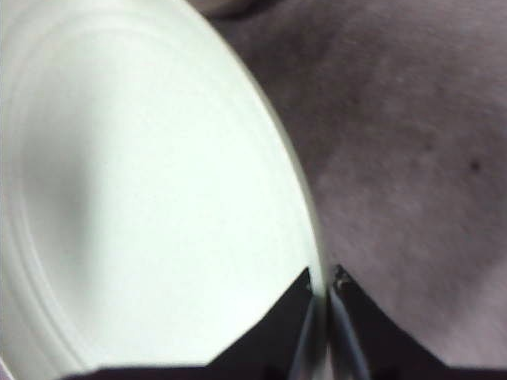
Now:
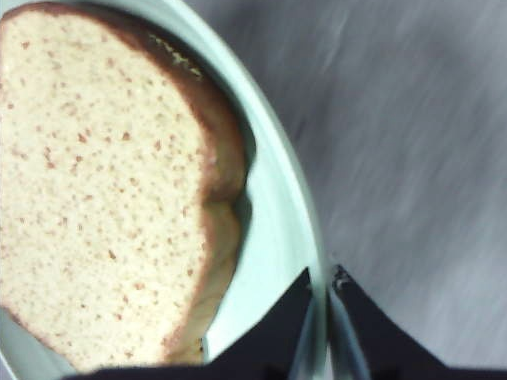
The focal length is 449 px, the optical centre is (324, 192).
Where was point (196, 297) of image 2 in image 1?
hidden
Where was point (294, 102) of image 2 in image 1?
[468, 134]
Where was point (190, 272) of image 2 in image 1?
hidden
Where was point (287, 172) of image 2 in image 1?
moved
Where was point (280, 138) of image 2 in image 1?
moved
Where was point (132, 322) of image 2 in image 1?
hidden
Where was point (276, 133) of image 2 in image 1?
moved
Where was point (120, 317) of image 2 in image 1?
hidden
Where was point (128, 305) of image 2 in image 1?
hidden
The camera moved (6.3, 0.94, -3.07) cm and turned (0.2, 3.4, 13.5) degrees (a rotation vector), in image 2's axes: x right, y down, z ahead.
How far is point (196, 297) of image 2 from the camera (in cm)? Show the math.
Same point in image 1: hidden, so can't triangulate
Depth ≈ 16.2 cm
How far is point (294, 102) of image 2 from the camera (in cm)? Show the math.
Same point in image 1: (468, 134)
Lens distortion: small
Without the rotation = (468, 134) rotated by (-0.2, -3.4, -13.5) degrees = (422, 108)
Parallax in x = 422 - 294 = 128 px
Pixels from centre = 422 - 324 = 98 px
Depth = (focal length · move right - pixels from centre · move ahead) / parallax = (449 · 6.3 - 98 · (-3.07)) / 128 = (2828.7 - (-300.86)) / 128 = 3129.56 / 128 = 24.4 cm
